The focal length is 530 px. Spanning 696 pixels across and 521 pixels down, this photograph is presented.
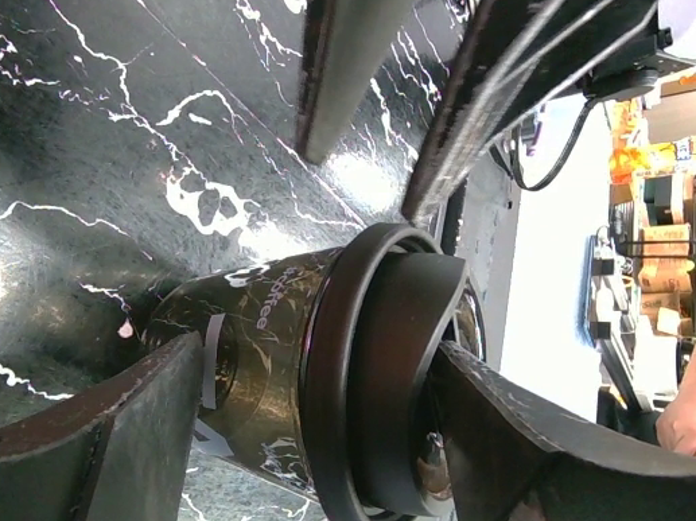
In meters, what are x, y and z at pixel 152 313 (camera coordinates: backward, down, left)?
(-0.189, 0.019, 0.072)

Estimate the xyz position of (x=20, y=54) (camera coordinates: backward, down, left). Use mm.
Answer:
(-160, -64, 102)

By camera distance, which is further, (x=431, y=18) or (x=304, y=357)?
(x=431, y=18)

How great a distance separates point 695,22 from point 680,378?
0.843 meters

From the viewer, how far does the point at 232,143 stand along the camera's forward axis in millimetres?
231

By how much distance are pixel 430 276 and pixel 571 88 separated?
43.7 centimetres

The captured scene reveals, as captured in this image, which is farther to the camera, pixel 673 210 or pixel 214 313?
pixel 673 210

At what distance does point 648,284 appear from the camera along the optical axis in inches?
143.48

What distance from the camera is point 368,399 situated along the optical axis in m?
0.118

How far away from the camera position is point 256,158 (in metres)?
0.243

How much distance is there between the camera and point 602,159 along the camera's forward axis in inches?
37.20

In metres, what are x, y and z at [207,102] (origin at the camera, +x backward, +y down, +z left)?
(-0.221, -0.066, 0.059)

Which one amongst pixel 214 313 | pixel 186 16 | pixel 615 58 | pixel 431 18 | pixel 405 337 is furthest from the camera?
pixel 615 58

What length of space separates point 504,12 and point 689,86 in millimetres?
4802

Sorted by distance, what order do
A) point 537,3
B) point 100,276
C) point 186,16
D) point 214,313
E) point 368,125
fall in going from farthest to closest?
point 368,125, point 186,16, point 100,276, point 214,313, point 537,3

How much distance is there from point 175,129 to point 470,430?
0.161 metres

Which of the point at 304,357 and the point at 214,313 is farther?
the point at 214,313

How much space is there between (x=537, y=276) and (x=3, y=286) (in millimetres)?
538

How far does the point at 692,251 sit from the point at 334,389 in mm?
4084

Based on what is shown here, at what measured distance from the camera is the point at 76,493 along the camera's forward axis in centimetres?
6.8

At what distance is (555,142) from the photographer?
66.2 centimetres

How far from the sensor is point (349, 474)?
0.387ft

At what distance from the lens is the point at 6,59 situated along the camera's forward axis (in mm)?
156
